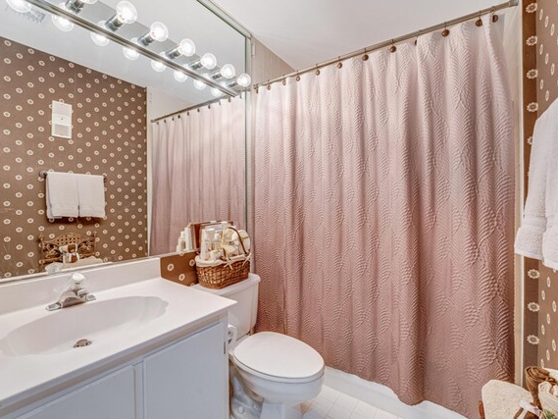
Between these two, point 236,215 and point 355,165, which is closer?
point 355,165

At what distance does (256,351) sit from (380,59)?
1.65 m

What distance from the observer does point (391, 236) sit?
1372 millimetres

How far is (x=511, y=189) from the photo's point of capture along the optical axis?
3.72 feet

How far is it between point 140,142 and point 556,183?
1538 mm

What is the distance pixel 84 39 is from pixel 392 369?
216cm

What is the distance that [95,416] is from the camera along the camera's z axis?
0.63 meters

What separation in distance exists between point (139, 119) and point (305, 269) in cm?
124

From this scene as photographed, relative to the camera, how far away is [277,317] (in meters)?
1.74

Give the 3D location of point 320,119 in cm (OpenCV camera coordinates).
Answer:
(25, -54, 157)

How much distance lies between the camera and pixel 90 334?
0.93 metres

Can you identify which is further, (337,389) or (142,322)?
(337,389)

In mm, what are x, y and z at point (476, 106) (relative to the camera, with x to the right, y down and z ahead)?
(885, -463, 1197)

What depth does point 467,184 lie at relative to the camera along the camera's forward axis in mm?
1192

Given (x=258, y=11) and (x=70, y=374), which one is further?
(x=258, y=11)

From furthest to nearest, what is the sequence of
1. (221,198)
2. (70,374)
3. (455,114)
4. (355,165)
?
(221,198), (355,165), (455,114), (70,374)

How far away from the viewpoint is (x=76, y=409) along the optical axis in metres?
0.60

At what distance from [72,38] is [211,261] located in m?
1.16

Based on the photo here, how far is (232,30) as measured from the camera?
1.78 m

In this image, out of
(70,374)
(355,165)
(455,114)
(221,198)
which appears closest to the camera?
(70,374)

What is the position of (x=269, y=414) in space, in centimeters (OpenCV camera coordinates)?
(-5, 101, 128)

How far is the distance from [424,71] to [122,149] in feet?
4.91

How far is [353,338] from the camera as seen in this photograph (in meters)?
1.50
